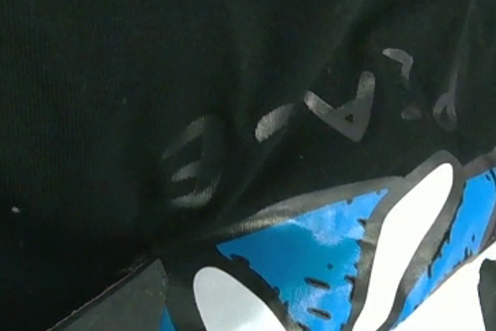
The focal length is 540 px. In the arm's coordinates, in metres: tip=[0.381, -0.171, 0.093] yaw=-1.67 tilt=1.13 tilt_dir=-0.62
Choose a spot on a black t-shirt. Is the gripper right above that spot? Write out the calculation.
Black t-shirt: at (136, 61)
Going straight down, the gripper lands at: (270, 271)
Gap right in the image ≈ -0.047 m
Gap up in the image ≈ 0.052 m
Image right, in the arm's axes = (cos(yaw), sin(yaw)) = (cos(-1.67), sin(-1.67)) = (-0.099, -0.995)
Image up, in the arm's axes = (-sin(yaw), cos(yaw)) = (0.995, -0.099)
Move = gap right · image right + gap up · image up = -0.047 · (-0.099, -0.995) + 0.052 · (0.995, -0.099) = (0.056, 0.042) m
Goal = tip + move = (0.381, -0.171) + (0.056, 0.042) = (0.437, -0.129) m
Length of the move = √(0.056² + 0.042²) = 0.070 m
Lined up (within 0.02 m)? 0.070 ≥ 0.02, so no
